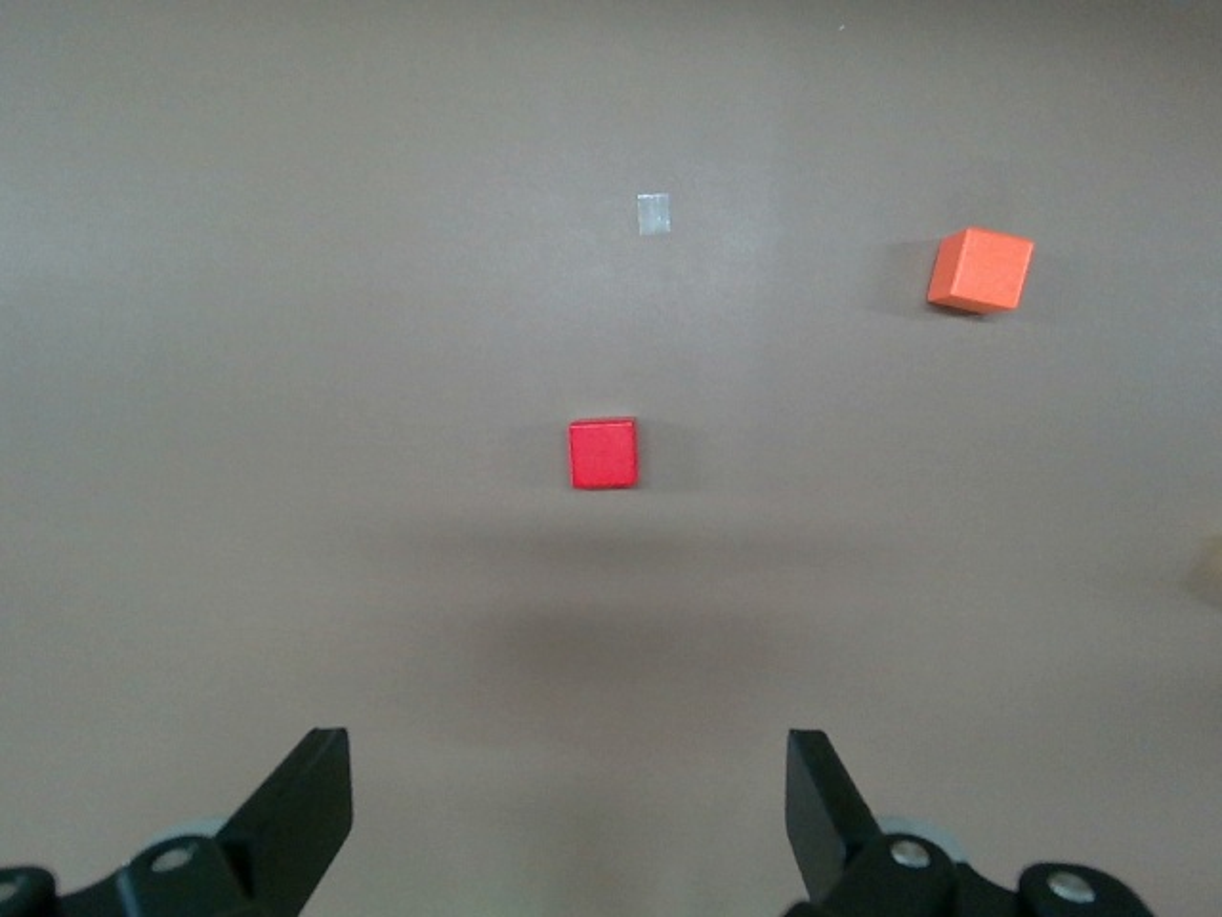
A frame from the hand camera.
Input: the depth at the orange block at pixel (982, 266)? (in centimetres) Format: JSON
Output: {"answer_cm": 52.2}
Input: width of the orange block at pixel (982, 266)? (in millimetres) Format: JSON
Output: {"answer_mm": 63}
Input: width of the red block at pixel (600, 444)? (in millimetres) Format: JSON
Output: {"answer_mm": 49}
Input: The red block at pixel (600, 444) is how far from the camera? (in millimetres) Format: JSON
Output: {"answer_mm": 546}
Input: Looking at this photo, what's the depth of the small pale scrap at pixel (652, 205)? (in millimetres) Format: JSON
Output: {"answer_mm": 564}
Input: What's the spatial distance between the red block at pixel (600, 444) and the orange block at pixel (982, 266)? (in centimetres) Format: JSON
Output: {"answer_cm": 30.0}
